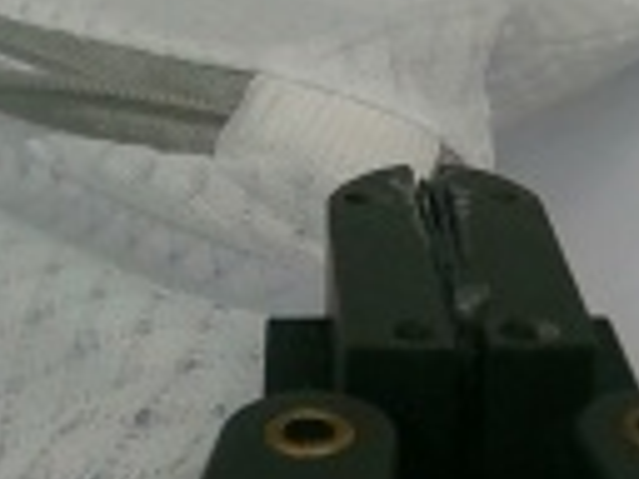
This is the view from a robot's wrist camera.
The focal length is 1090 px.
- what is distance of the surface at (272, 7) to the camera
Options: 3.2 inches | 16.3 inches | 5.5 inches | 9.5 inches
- 9.5 inches
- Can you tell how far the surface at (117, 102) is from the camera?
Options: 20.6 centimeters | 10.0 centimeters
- 20.6 centimeters
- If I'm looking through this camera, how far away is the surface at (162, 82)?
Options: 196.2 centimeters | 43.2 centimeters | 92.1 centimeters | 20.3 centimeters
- 20.3 centimeters
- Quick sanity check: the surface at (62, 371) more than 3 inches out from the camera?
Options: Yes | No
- Yes
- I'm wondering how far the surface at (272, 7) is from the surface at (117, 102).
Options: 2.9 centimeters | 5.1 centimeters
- 5.1 centimeters
